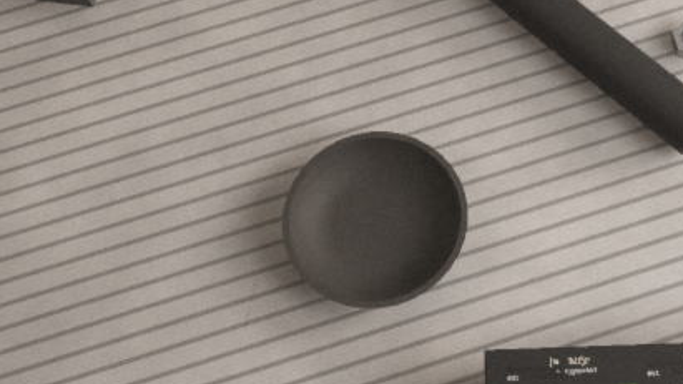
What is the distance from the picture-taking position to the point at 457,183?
52.0 cm

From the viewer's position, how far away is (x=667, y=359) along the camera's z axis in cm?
45.6

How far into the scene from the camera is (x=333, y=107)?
0.560 meters

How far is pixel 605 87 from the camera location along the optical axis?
52.6cm

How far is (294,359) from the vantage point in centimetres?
52.2
